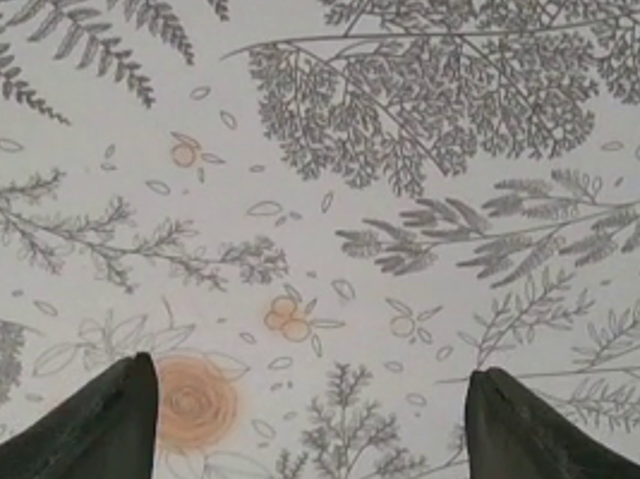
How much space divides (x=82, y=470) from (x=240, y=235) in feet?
0.718

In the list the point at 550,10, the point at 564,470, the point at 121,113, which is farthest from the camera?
the point at 121,113

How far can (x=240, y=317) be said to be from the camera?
329 mm

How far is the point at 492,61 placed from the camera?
0.293 metres

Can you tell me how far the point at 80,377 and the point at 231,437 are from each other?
0.195 ft

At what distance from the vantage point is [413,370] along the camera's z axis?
1.087 ft

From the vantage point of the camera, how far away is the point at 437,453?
0.342m

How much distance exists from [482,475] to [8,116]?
23.2 centimetres

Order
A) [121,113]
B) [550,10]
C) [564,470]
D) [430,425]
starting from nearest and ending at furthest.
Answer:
1. [564,470]
2. [550,10]
3. [121,113]
4. [430,425]

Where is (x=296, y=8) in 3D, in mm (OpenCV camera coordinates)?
(-7, -71, 292)

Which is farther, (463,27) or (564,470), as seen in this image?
(463,27)

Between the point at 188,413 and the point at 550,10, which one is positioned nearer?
the point at 550,10

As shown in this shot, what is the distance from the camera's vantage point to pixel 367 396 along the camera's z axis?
1.104ft

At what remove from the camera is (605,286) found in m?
0.315

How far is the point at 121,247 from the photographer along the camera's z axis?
1.062 ft

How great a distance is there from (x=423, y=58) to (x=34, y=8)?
4.85 inches

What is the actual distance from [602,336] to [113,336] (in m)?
0.171

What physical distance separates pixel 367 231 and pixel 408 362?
0.051m

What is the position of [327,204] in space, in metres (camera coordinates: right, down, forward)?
(0.002, -0.011, 0.313)

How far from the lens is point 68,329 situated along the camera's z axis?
0.336 metres

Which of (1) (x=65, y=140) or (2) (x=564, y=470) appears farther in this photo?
(1) (x=65, y=140)

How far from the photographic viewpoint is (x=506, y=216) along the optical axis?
1.016ft

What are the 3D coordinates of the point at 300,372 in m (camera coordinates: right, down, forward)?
(-0.007, 0.047, 0.335)
